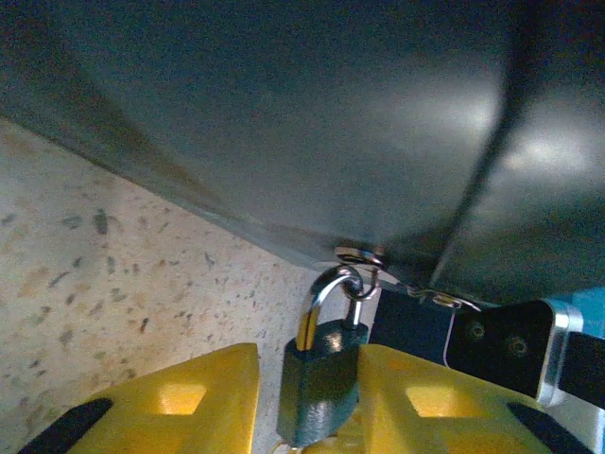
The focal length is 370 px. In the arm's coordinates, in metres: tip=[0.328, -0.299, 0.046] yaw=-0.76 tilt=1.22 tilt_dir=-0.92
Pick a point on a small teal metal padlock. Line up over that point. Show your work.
Small teal metal padlock: pixel (318, 377)
Going straight down, the gripper lands at: (307, 361)
Gap right in the image ≈ 0.000 m
Gap up in the image ≈ -0.004 m
Image right, in the arm's axes = (cos(yaw), sin(yaw)) = (cos(-0.76), sin(-0.76)) = (0.725, -0.689)
Image up, in the arm's axes = (-sin(yaw), cos(yaw)) = (0.689, 0.725)
Move = gap right × image right + gap up × image up = 0.000 × (0.725, -0.689) + (-0.004) × (0.689, 0.725) = (-0.003, -0.003) m
New position = tip + move = (0.328, -0.299) + (-0.003, -0.003) = (0.325, -0.302) m
Length of the move = √((-0.003)² + (-0.003)²) = 0.004 m
Lined up before moving (within 0.02 m)? 0.004 < 0.02, so yes
